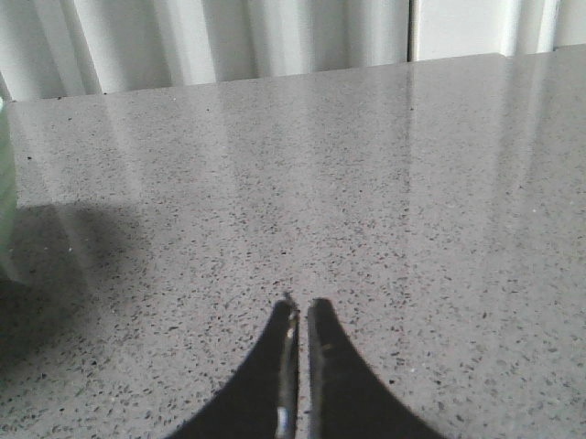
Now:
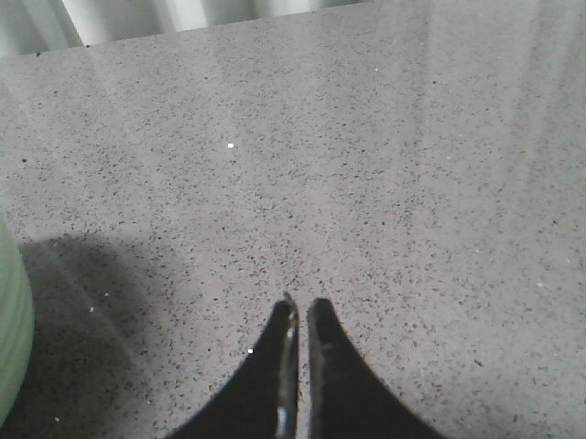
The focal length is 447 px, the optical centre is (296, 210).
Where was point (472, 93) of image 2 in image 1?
[446, 115]
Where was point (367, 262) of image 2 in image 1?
[344, 215]
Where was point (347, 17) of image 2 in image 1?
[337, 76]
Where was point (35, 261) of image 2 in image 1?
[22, 219]
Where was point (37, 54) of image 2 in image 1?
[57, 98]
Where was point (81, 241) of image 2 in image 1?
[70, 206]
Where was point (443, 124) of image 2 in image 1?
[419, 132]
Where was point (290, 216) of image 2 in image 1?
[273, 188]
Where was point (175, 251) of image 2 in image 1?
[160, 211]
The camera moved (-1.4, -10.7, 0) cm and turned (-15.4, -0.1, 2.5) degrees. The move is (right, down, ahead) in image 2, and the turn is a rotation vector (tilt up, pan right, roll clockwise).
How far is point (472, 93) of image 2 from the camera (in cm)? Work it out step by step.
Match in image 1: (446, 115)
Lens distortion: small
With the camera's turn undone = (446, 115) rotated by (15.4, 0.1, -2.5) degrees = (455, -29)
Shift in y = -29 - 93 = -122 px
Pixels from centre = -29 - 210 = -239 px
Depth = (focal length * move down - pixels from centre * move ahead) / shift = (447 * (-10.7) - (-239) * 0) / (-122) = (-4782.9 - 0) / (-122) = -4782.9 / (-122) = 39.2 cm
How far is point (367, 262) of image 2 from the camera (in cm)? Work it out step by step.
Match in image 1: (344, 215)
Lens distortion: small
With the camera's turn undone = (344, 215) rotated by (15.4, 0.1, -2.5) degrees = (344, 90)
Shift in y = 90 - 262 = -172 px
Pixels from centre = 90 - 210 = -120 px
Depth = (focal length * move down - pixels from centre * move ahead) / shift = (447 * (-10.7) - (-120) * 0) / (-172) = (-4782.9 - 0) / (-172) = -4782.9 / (-172) = 27.8 cm
